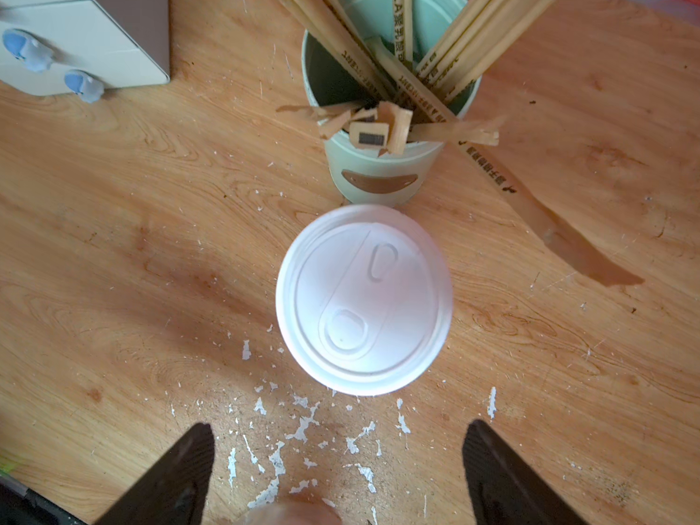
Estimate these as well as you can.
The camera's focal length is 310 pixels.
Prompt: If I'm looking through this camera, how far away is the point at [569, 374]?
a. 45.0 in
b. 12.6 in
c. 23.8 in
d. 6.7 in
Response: b

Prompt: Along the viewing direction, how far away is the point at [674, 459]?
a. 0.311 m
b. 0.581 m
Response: a

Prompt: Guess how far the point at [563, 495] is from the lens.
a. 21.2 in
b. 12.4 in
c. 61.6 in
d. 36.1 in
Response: b

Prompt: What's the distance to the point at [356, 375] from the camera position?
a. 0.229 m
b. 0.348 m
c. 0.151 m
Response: c

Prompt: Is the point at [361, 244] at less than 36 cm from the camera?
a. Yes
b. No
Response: a

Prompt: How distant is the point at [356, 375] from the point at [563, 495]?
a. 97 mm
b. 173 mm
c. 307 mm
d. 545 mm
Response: c

